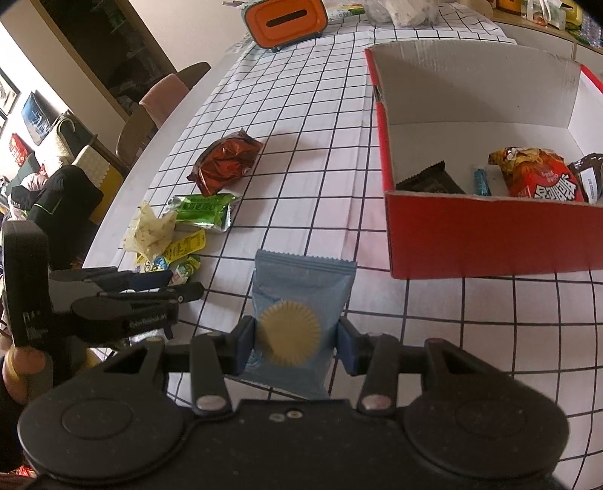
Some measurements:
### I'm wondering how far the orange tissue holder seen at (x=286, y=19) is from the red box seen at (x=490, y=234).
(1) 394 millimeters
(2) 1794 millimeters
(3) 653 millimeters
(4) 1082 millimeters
3

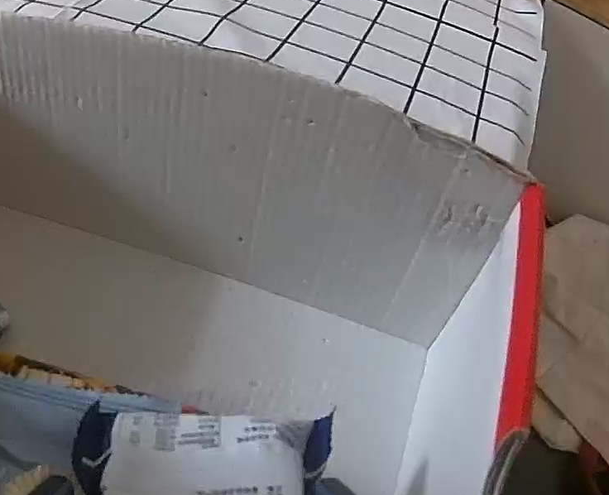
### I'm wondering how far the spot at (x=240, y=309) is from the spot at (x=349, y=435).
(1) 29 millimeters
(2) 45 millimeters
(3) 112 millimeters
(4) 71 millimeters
4

